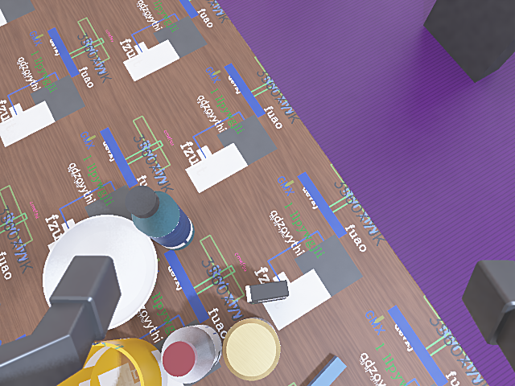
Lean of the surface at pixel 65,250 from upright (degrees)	60
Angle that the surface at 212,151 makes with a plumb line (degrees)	90
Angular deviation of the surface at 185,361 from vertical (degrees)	90
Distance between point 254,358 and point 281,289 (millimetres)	71
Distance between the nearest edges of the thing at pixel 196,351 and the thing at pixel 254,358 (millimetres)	13
